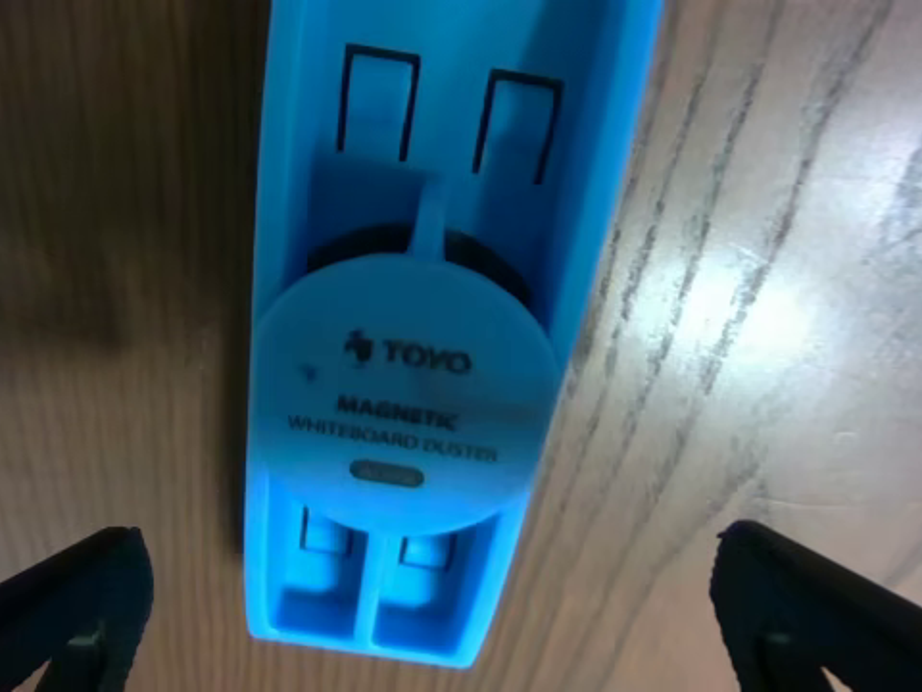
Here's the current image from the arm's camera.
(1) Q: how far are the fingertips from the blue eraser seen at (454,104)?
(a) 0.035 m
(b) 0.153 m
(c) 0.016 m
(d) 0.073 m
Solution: (d)
